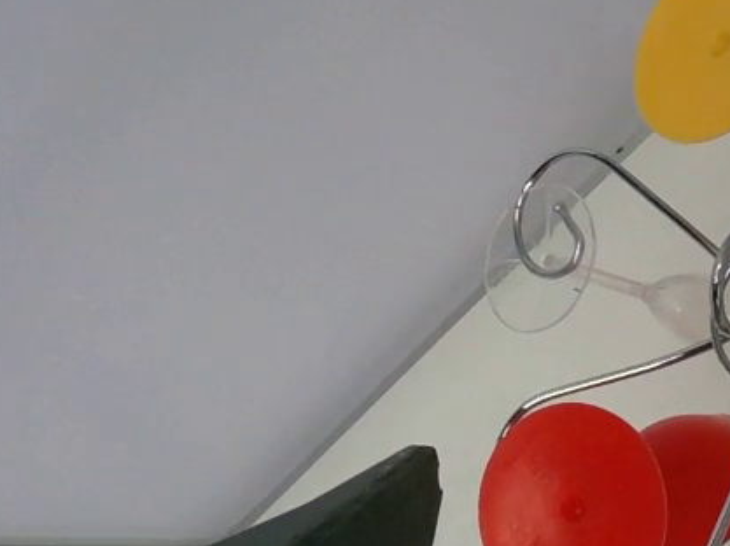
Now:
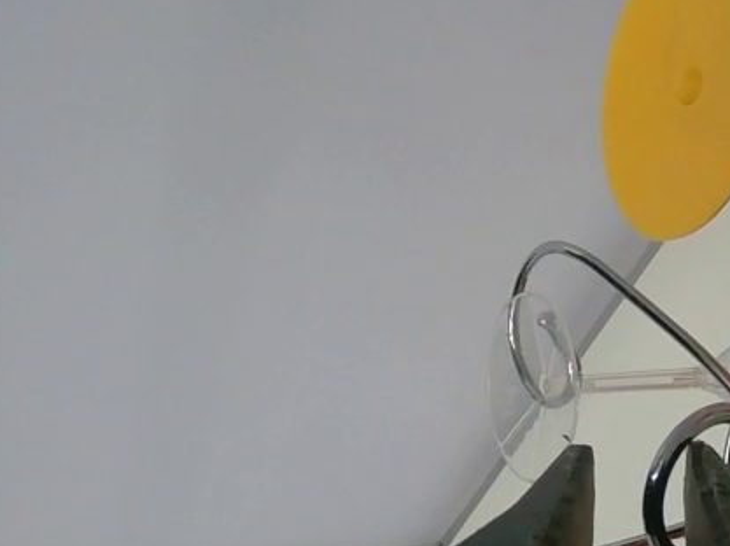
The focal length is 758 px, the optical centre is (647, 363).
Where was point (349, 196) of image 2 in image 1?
[234, 141]
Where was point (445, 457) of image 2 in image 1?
[255, 441]
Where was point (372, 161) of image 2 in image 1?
[268, 112]
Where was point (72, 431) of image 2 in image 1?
out of view
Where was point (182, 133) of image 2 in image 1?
[74, 34]
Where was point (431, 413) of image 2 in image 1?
[254, 389]
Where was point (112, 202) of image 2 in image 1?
out of view
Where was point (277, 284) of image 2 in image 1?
[128, 216]
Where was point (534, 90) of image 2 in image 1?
[442, 82]
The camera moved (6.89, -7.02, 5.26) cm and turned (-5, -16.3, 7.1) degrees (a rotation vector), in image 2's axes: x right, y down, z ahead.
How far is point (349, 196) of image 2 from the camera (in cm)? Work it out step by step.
Same point in image 1: (234, 141)
Lens distortion: small
Without the rotation = (234, 141) rotated by (5, 16.3, -7.1) degrees = (450, 132)
Shift in x = 450 - 349 = 101 px
Pixels from centre = 450 - 647 = -197 px
Depth = (focal length * move right - pixels from centre * move ahead) / shift = (758 * 6.89 - (-197) * 5.26) / 101 = (5222.62 - (-1036.22)) / 101 = 6258.84 / 101 = 62.0 cm
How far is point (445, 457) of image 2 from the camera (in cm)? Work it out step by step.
Same point in image 1: (255, 441)
Lens distortion: small
Without the rotation = (255, 441) rotated by (5, 16.3, -7.1) degrees = (507, 401)
Shift in x = 507 - 445 = 62 px
Pixels from centre = 507 - 647 = -140 px
Depth = (focal length * move right - pixels from centre * move ahead) / shift = (758 * 6.89 - (-140) * 5.26) / 62 = (5222.62 - (-736.4)) / 62 = 5959.02 / 62 = 96.1 cm
